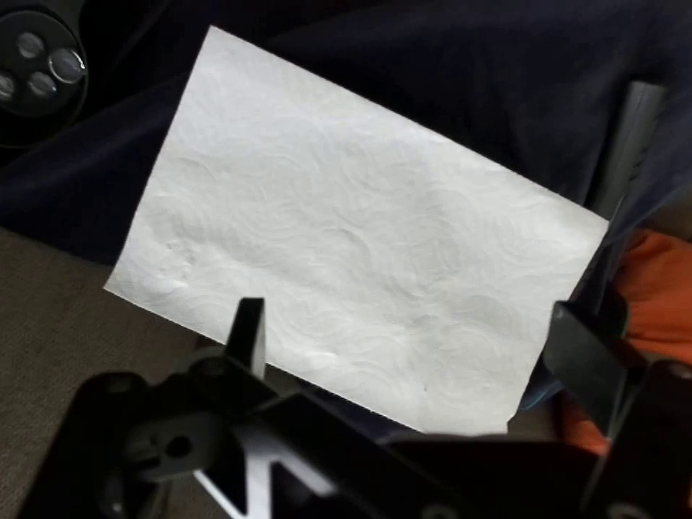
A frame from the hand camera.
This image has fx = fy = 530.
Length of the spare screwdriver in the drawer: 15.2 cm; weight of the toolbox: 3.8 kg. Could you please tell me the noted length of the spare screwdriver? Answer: 15.2 cm
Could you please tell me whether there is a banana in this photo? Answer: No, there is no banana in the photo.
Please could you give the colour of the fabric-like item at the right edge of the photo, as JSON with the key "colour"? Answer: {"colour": "orange"}
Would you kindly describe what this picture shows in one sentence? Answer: A white, swirl-embossed sheet like a paper towel lies over dark cloth, with black gripper jaws at the bottom, a dark bar and something orange on the right, and a round black object at the top left.
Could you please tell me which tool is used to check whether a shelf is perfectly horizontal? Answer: A spirit level
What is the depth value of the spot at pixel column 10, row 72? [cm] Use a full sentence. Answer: Judging by eye, the spot at pixel column 10, row 72 is 29.3 centimeters from the camera.
